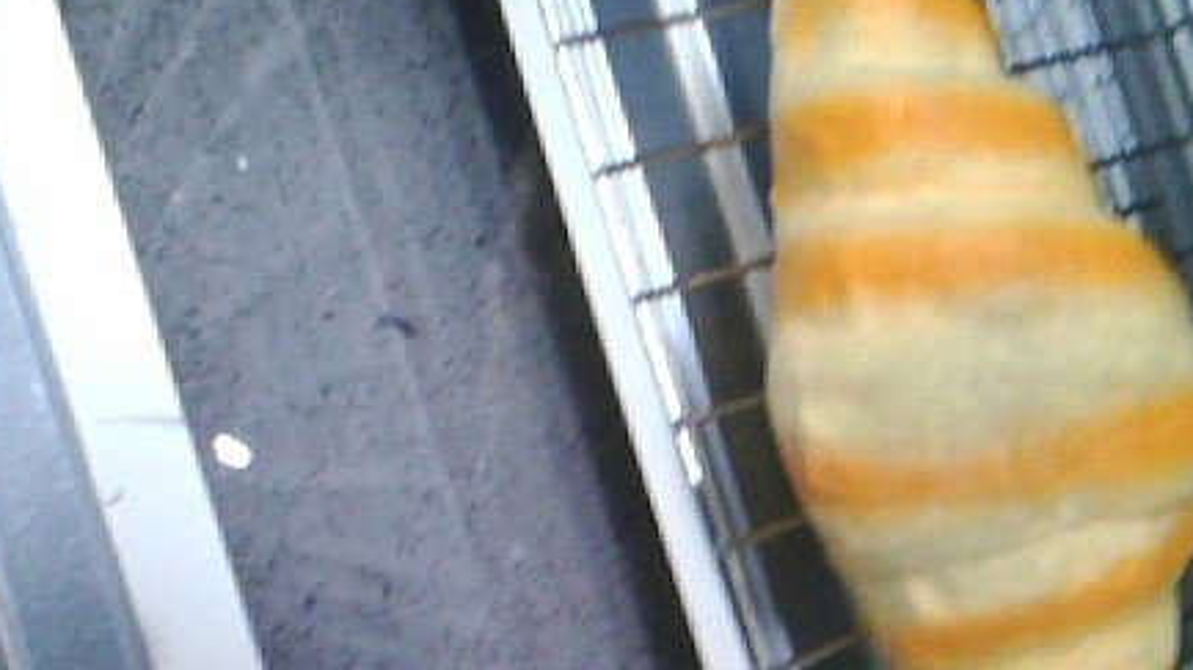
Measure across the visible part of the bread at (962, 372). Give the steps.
Actual size: about 6.9 cm
Edge pixels: (795, 482), (1153, 249)
Size in the image = sqrt((1153 - 795)^2 + (482 - 249)^2) = 427 px
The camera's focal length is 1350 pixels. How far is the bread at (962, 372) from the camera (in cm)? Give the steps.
Depth = focal length * actual size / size in the image = 1350 * 6.9 / 427 = 21.8 cm
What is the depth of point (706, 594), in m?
0.284
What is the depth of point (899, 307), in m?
0.216
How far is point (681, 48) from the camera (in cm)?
28.6
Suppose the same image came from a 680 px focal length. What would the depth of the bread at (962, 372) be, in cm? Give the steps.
Depth = focal length * actual size / size in the image = 680 * 6.9 / 427 = 11.0 cm
